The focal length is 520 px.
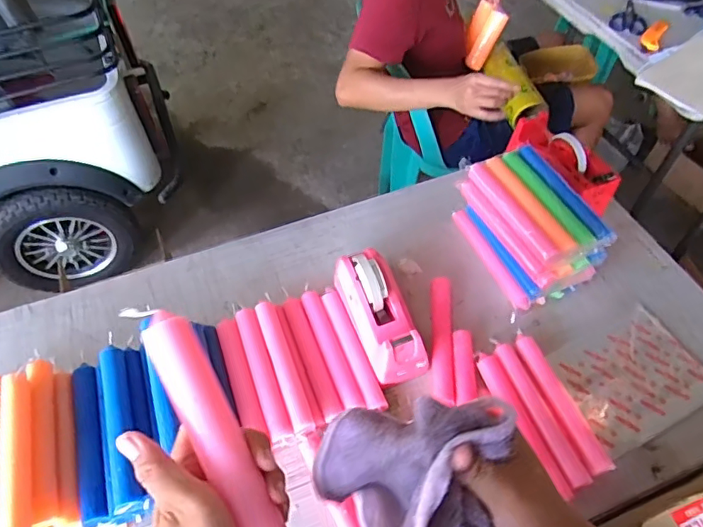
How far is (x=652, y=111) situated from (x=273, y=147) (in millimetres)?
1362

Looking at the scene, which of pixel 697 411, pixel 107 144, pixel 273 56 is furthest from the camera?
pixel 273 56

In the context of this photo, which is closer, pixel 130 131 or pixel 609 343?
pixel 609 343

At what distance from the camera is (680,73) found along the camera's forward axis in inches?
42.73

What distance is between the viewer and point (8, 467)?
1.842 ft

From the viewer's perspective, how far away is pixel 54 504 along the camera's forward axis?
1.849ft

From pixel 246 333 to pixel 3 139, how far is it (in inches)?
39.47

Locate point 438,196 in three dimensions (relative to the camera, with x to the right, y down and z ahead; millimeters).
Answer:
(150, -116, 898)

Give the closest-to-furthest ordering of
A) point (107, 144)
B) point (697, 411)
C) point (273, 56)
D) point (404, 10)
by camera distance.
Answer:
point (697, 411)
point (404, 10)
point (107, 144)
point (273, 56)

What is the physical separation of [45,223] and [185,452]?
1.421 m

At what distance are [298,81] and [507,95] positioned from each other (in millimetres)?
1254

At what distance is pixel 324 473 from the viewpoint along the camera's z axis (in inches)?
12.72

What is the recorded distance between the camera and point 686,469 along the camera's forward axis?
657mm

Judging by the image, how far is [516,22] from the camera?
2.539m

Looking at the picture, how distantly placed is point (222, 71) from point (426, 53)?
158.4 cm

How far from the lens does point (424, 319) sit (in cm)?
79.2

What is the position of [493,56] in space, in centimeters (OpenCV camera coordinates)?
(36.6, -53.4, 134.1)

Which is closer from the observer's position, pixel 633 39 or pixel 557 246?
pixel 557 246

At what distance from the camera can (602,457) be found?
2.073 feet

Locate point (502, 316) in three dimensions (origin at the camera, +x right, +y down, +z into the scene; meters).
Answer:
(0.224, 0.079, 0.775)

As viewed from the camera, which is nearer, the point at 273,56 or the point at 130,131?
the point at 130,131

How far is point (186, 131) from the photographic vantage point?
2193mm

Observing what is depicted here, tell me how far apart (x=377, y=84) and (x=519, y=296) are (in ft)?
1.891
